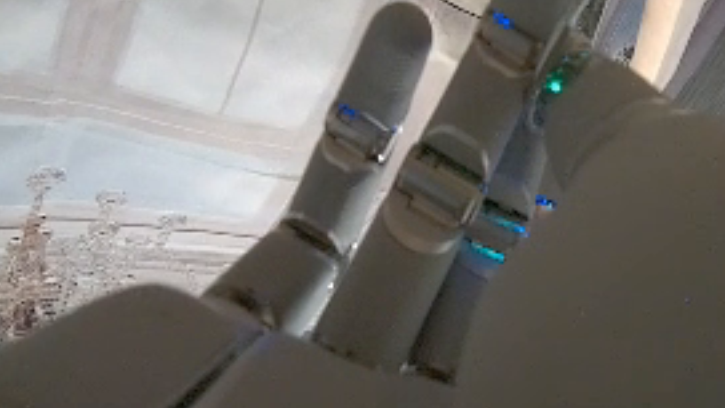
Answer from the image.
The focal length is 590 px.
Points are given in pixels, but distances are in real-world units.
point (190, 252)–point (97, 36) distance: 25 cm.
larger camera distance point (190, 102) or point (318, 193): Point (190, 102).
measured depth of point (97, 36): 44 cm.
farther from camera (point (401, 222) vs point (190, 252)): Point (190, 252).
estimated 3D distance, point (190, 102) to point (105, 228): 15 cm.
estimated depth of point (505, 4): 11 cm.
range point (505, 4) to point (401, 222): 4 cm.
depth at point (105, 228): 58 cm.
